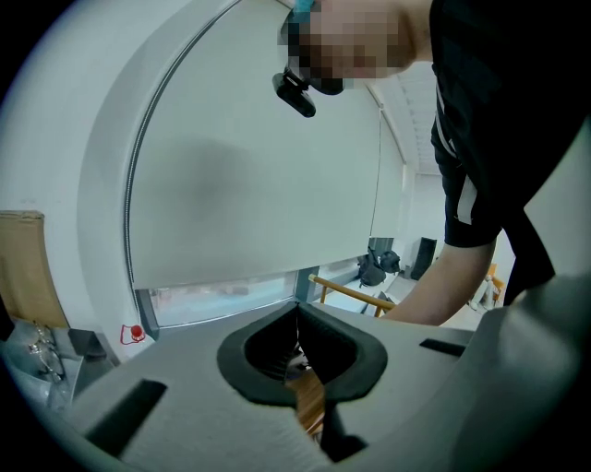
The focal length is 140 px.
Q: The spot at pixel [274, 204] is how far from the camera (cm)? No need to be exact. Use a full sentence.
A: The spot at pixel [274, 204] sits 57 centimetres from the camera.
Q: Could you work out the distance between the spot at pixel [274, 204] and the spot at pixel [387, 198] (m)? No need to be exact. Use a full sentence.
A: The spot at pixel [274, 204] and the spot at pixel [387, 198] sit about 1.66 metres from each other.
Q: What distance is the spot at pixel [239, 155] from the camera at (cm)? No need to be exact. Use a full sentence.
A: In camera coordinates, the spot at pixel [239, 155] has a depth of 44 centimetres.
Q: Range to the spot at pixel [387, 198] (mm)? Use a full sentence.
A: The distance from the camera to the spot at pixel [387, 198] is 1585 millimetres.
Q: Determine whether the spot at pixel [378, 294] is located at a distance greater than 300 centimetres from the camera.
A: nope
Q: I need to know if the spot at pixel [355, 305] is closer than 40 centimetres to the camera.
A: nope
